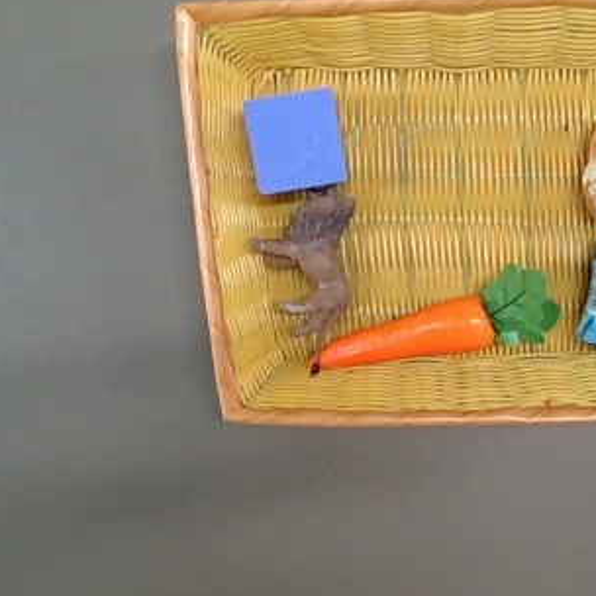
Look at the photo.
For a close-range photo scan at the same distance, which of the purple cube seen at [293, 130] or the yellow woven tray seen at [475, 93] would take more shots to cover completely? -> the yellow woven tray
A tally swapped the sizes of the two items. Which item, the yellow woven tray seen at [475, 93] or the purple cube seen at [293, 130], did it record as the small one? -> the yellow woven tray
Which border of the frame, left or right, lies nearest the yellow woven tray seen at [475, 93]? -> right
